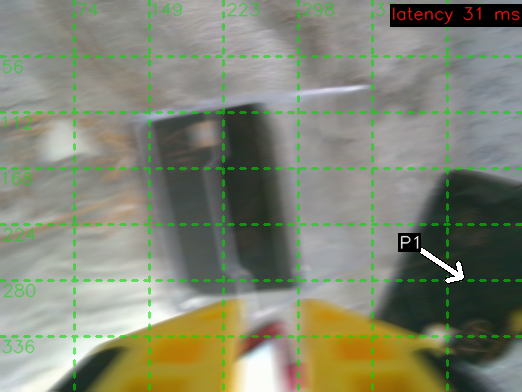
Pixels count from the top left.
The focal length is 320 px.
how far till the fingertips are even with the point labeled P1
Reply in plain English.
3.1 cm.
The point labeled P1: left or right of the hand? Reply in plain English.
For the point labeled P1, it's right.
